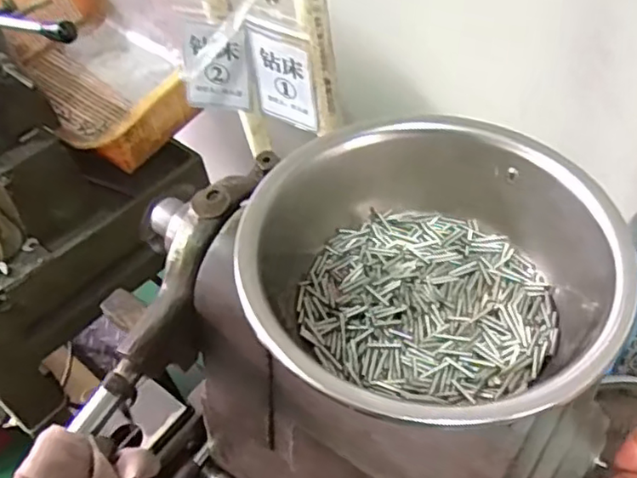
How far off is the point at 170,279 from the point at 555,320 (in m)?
0.23

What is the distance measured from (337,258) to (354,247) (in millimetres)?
12

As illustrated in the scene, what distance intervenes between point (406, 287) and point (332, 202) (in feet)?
0.22

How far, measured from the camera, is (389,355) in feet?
1.04

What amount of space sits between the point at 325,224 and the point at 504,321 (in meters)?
0.12

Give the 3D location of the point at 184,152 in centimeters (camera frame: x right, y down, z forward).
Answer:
(-18.5, -11.9, 85.7)

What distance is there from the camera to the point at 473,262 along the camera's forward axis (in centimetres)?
35.3

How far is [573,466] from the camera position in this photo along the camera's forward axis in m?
0.31

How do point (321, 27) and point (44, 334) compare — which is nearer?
point (321, 27)

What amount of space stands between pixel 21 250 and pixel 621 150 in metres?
0.71

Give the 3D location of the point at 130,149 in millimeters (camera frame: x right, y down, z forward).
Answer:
(-237, -113, 784)

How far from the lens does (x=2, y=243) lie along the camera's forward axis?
713mm

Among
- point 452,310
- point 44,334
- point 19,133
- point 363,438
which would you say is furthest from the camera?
point 44,334

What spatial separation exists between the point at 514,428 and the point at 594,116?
1.712 ft

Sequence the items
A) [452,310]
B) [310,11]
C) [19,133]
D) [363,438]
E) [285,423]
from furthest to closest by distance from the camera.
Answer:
[19,133] > [310,11] > [285,423] > [363,438] > [452,310]

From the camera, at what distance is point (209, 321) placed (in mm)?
399

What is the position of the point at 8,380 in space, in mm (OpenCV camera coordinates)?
(-388, 177, 778)

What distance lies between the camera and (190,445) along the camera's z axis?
0.58 m

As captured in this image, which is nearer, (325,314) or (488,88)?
(325,314)

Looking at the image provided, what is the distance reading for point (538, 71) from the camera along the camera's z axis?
732 millimetres

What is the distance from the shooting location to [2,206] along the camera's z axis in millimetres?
723

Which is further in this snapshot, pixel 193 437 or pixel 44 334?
pixel 44 334

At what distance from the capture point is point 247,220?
0.31m
